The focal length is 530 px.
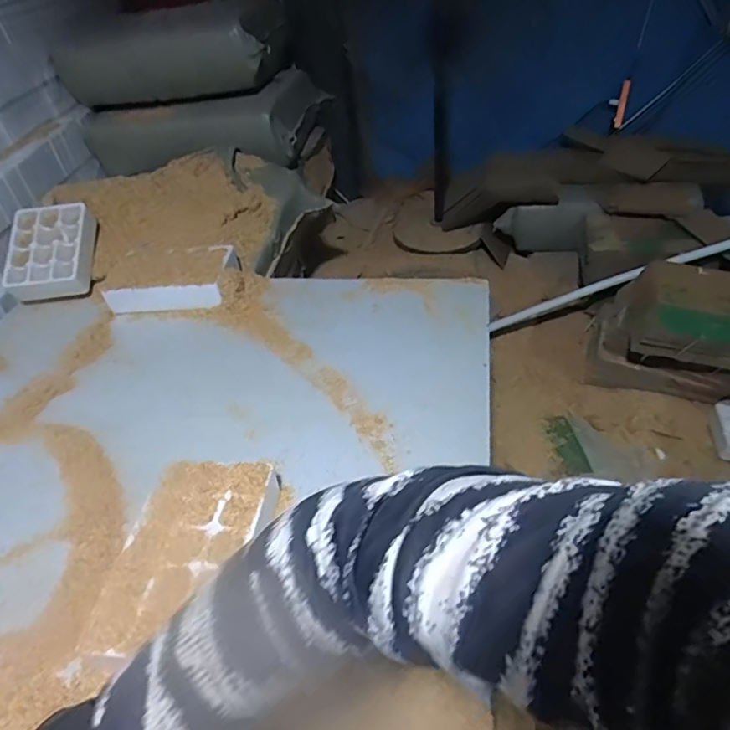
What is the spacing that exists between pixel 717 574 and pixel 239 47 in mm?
2099

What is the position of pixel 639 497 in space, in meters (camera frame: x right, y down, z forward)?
(0.106, 0.051, 0.206)

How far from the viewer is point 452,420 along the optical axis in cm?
102.3

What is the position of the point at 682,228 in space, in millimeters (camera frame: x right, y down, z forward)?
(1234, -532, 2074)

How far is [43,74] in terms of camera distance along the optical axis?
198.4 centimetres

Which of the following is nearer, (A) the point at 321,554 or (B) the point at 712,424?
(A) the point at 321,554

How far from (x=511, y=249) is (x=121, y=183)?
1627 millimetres

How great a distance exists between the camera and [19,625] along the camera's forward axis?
76.1 cm

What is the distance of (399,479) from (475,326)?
37.11 inches

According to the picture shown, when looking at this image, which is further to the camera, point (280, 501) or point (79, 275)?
point (79, 275)

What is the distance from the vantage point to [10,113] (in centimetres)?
182.4

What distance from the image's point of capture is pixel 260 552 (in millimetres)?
303

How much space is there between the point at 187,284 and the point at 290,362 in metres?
0.351

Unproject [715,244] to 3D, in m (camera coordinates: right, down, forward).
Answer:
(1.294, -0.447, 1.971)

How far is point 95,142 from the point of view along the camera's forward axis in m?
2.177

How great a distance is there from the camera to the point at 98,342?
125.4 centimetres

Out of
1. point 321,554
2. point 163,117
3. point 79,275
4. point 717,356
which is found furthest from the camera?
point 163,117

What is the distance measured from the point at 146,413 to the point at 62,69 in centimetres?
171.2

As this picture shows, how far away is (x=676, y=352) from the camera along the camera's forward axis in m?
1.763

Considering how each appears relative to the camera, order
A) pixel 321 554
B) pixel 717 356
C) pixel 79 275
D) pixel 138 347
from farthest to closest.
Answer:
pixel 717 356
pixel 79 275
pixel 138 347
pixel 321 554

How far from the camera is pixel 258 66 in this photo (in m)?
1.873

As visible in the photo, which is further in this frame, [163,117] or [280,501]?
[163,117]

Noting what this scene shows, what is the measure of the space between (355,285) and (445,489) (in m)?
1.076
